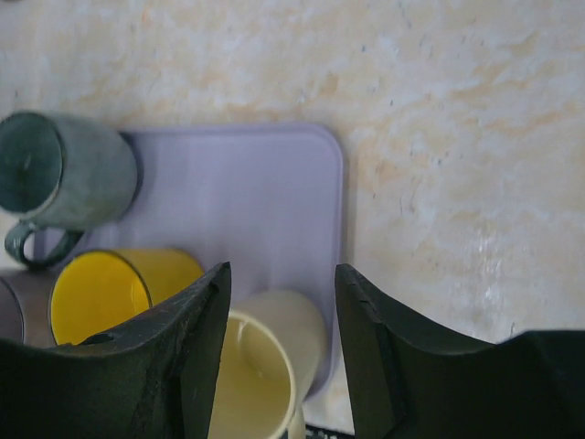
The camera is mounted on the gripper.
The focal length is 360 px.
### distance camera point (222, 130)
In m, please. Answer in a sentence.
Along the camera's viewing axis, point (222, 130) is 0.31 m out.

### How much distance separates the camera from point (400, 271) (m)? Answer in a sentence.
Point (400, 271) is at a depth of 0.27 m.

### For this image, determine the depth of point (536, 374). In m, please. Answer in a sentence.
The depth of point (536, 374) is 0.04 m.

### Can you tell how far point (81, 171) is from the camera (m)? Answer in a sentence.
The camera is separated from point (81, 171) by 0.26 m.

